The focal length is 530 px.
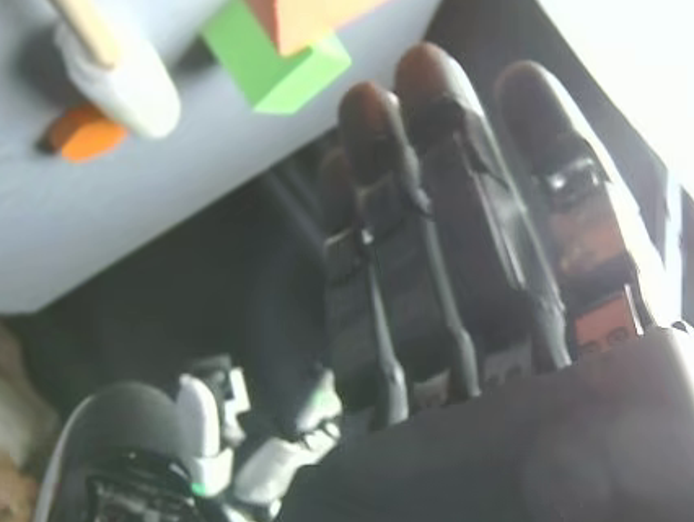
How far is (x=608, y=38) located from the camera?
540mm

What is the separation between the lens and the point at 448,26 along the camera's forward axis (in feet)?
2.55

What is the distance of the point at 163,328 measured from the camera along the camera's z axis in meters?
0.88

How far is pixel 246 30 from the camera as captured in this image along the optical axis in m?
0.40

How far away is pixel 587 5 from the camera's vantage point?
536 mm

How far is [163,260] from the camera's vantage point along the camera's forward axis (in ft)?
2.91

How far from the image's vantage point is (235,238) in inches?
34.53

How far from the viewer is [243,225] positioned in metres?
0.88

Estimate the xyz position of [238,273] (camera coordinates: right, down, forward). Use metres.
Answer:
(-0.168, 0.021, 0.873)

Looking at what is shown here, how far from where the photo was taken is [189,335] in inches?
34.34
